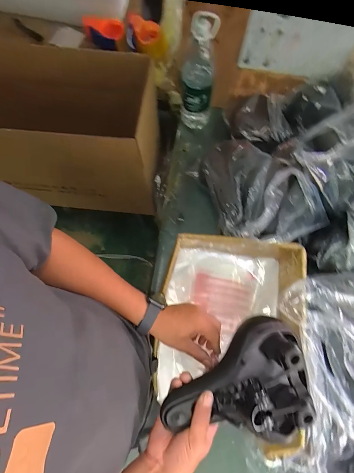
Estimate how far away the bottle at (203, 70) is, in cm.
73.7
